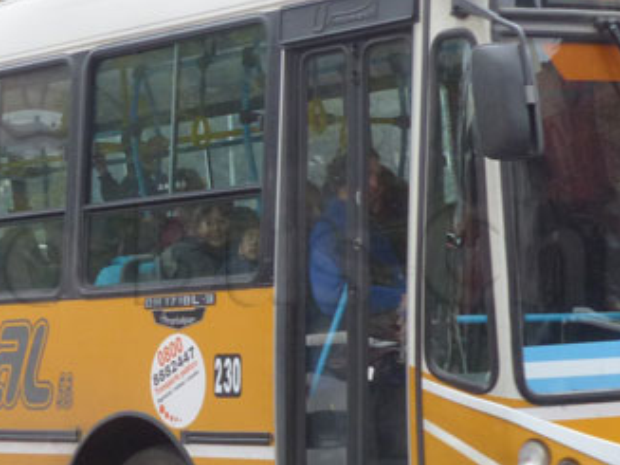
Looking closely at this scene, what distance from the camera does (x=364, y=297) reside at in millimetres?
8476

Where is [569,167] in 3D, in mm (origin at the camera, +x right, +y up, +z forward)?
(964, 240, 8152)

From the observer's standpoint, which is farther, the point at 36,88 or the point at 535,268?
the point at 36,88

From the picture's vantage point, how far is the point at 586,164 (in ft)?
26.9

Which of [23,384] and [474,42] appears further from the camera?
[23,384]

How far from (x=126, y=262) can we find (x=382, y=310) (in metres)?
1.74

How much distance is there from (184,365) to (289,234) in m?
0.86

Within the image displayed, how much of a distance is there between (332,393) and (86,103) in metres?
2.24

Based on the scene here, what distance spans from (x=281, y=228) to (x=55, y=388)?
1.79 metres

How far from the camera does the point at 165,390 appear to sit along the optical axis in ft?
30.8

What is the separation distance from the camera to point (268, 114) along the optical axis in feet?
29.6

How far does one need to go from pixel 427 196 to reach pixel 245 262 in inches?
44.6

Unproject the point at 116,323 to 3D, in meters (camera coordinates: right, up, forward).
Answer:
(-0.87, -0.41, 9.73)

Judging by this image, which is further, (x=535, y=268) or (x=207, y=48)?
(x=207, y=48)

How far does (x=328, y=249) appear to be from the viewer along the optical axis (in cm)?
869

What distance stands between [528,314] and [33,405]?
3.13m

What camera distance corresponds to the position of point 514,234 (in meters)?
8.00

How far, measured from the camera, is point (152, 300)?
375 inches

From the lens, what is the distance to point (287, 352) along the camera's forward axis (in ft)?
28.8

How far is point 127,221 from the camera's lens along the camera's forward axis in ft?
31.9

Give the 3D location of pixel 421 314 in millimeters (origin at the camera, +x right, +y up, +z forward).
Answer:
(417, -305, 8152)
